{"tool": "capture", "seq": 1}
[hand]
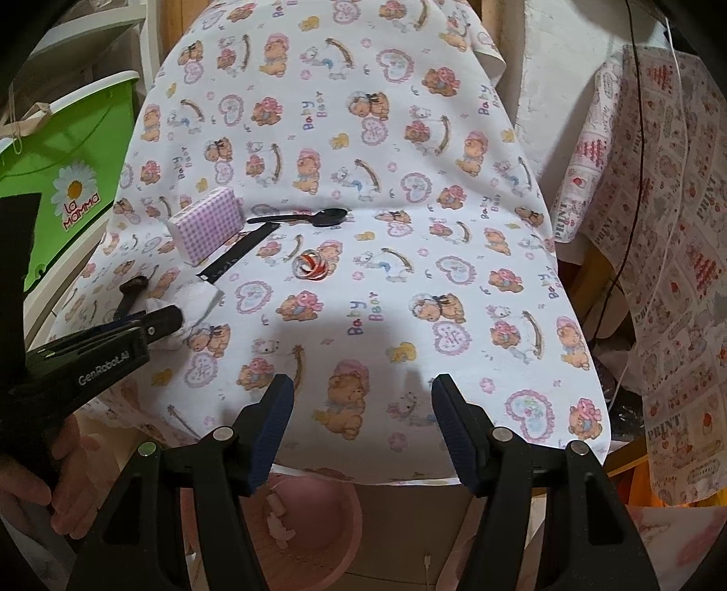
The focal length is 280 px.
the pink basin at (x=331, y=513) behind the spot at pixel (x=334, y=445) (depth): 282 mm.
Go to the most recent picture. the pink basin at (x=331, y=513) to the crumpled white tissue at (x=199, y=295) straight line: 453 mm.
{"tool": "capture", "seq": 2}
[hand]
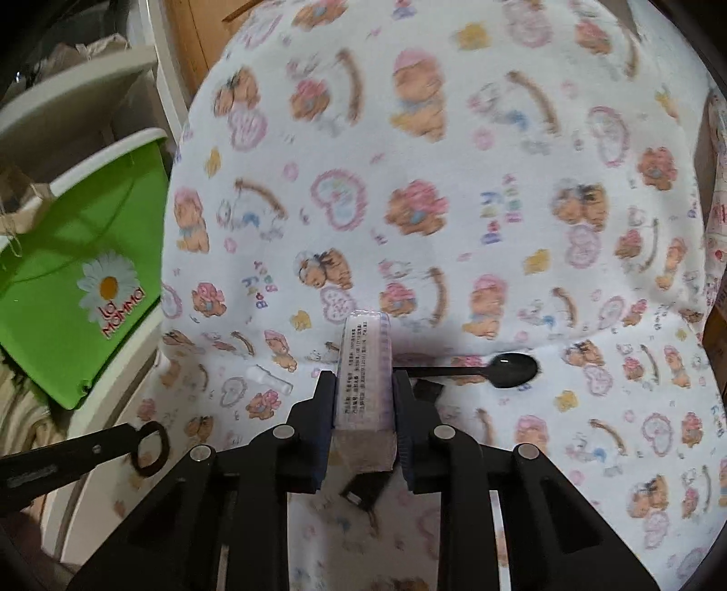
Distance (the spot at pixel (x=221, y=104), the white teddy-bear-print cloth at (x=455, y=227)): 162 mm.
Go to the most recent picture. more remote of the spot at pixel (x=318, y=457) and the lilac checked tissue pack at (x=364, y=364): The lilac checked tissue pack at (x=364, y=364).
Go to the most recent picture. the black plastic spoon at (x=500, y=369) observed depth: 180 mm.
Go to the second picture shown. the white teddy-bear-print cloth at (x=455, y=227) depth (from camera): 143 mm.
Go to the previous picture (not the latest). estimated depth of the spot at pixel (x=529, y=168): 231 mm.
